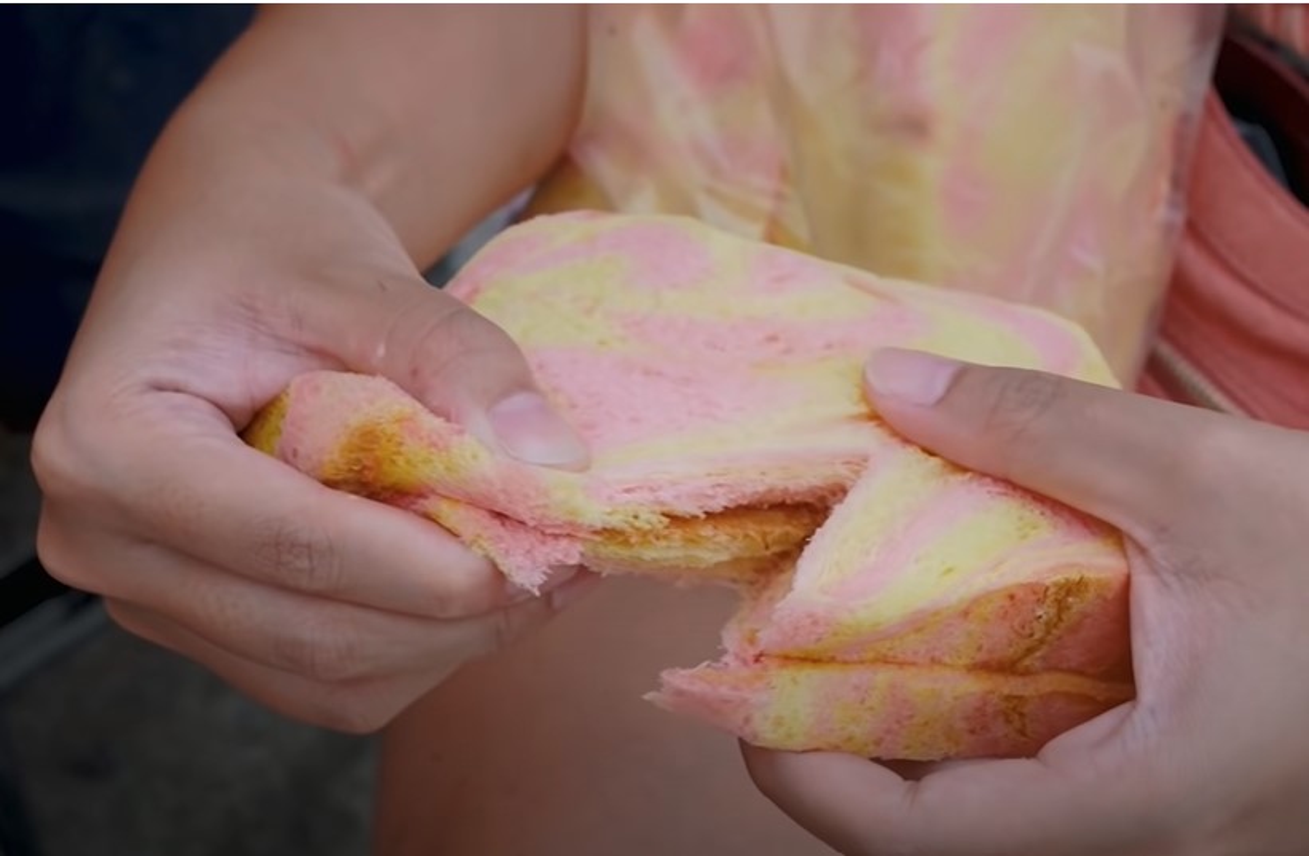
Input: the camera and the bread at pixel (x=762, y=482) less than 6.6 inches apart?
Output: nope
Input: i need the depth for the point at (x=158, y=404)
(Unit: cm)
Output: roughly 34.7 centimeters
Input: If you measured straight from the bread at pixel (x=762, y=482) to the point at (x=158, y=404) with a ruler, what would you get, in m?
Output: roughly 0.102 meters
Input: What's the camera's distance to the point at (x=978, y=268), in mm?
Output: roughly 418 millimeters
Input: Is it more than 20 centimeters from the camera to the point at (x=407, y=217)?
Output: yep
